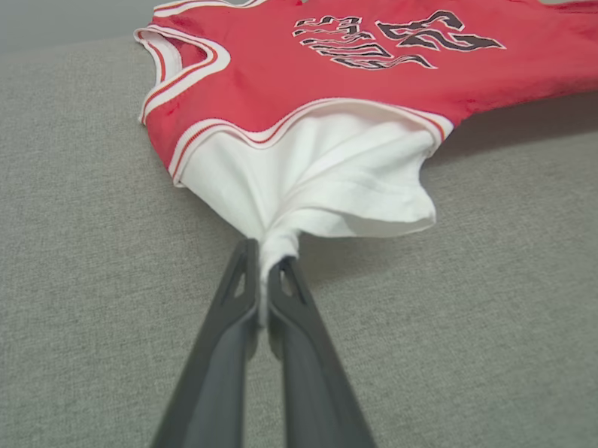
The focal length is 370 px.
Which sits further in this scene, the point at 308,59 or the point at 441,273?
the point at 308,59

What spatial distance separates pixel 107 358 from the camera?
0.15 m

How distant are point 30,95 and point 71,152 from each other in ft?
0.30

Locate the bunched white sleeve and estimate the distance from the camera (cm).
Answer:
[323, 170], 15.2 cm

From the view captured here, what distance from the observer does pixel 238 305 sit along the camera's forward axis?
7.9cm

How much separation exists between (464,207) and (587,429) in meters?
0.12

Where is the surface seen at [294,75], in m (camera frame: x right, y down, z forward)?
(-0.004, -0.101, 0.249)

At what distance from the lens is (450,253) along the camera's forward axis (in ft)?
0.67

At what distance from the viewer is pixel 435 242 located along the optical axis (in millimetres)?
208

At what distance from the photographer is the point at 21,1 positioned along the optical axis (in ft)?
1.53

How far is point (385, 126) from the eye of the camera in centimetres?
17.9

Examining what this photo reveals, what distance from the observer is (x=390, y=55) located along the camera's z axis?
286 millimetres

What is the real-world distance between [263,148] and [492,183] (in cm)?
14.9

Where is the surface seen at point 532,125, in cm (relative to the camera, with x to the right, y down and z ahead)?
(15.9, -6.8, 27.2)

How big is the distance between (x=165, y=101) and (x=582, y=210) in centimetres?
25.9

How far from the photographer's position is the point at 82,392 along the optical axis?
0.15 m

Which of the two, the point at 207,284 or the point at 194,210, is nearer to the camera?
the point at 207,284
